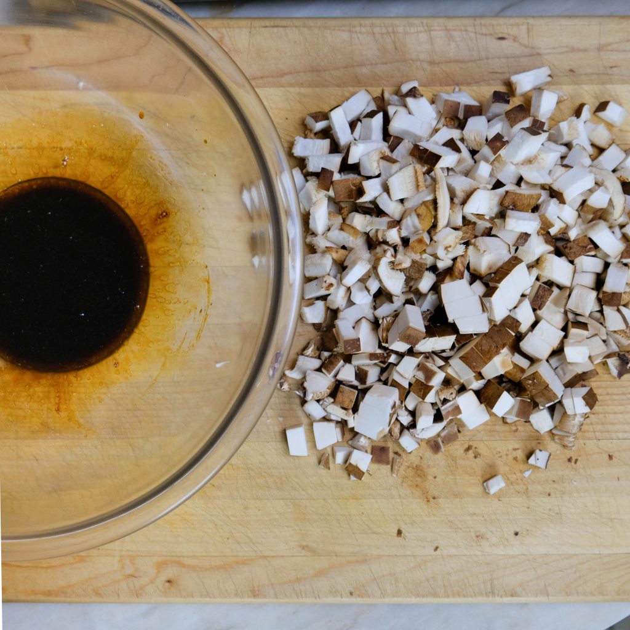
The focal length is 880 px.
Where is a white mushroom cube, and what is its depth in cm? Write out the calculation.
Location: (376, 411)
Opposite edges: (366, 435), (388, 386)
Span in the image = √((388 - 366)² + (435 - 386)²) = 54 px
Physical span ≈ 2.6 cm
Depth = focal length × physical span / span in the image = 880 × 2.6 / 54 = 42.4 cm
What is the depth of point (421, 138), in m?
0.427
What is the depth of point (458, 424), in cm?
43.7
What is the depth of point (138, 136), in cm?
44.1
